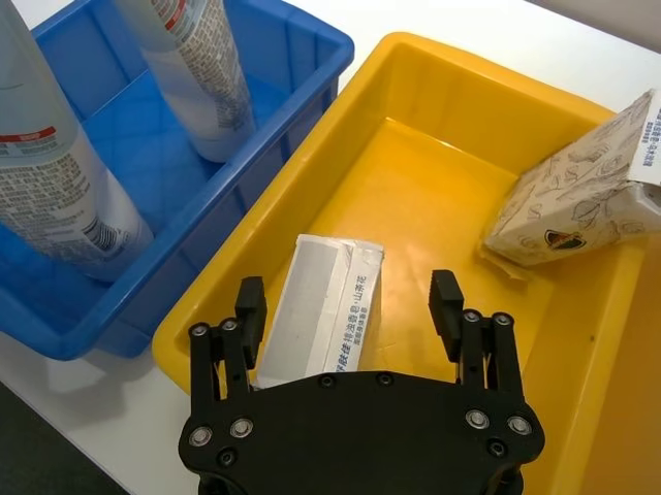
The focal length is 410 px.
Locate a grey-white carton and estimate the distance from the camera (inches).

(324, 298), 5.9 inches

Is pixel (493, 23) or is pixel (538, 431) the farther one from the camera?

pixel (493, 23)

